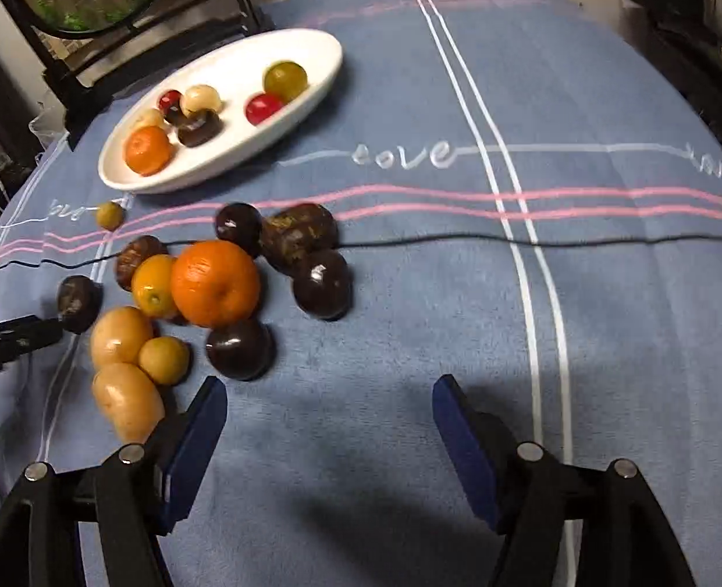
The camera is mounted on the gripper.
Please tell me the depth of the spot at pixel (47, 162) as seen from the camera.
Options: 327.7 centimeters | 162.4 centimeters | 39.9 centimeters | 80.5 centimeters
39.9 centimeters
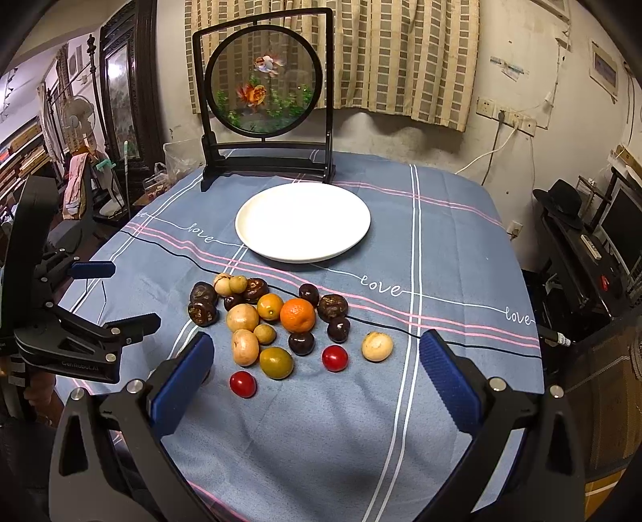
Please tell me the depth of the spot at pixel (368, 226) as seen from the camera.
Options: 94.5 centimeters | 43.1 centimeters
43.1 centimeters
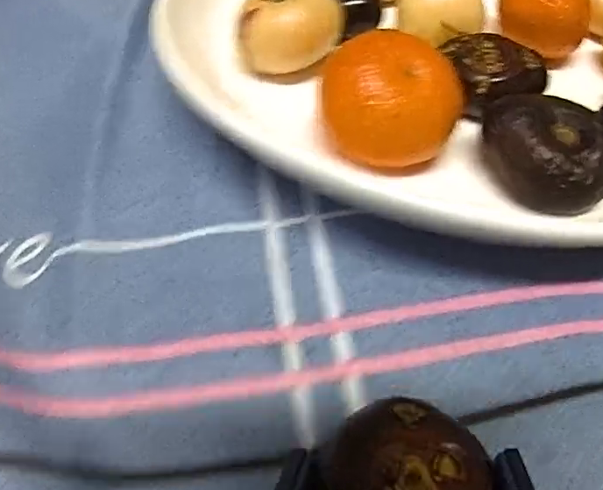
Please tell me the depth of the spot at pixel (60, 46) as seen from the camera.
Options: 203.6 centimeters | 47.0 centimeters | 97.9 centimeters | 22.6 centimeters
22.6 centimeters
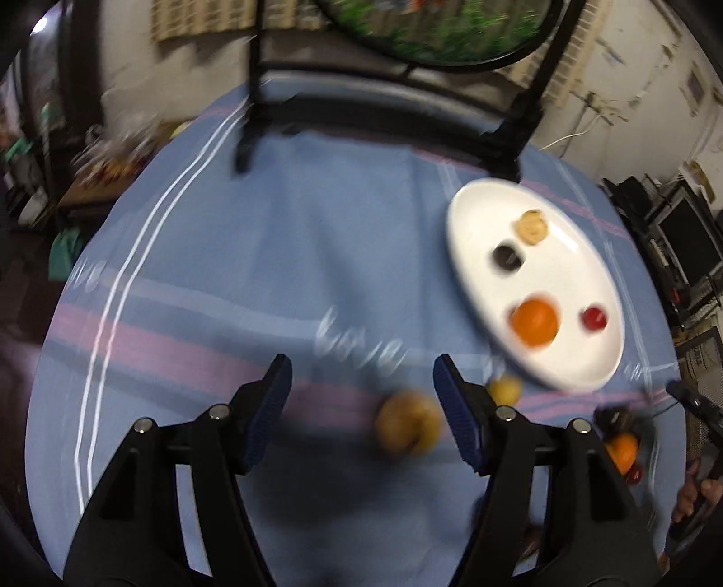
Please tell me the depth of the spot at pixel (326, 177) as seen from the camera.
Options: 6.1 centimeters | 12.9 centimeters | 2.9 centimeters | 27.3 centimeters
27.3 centimeters
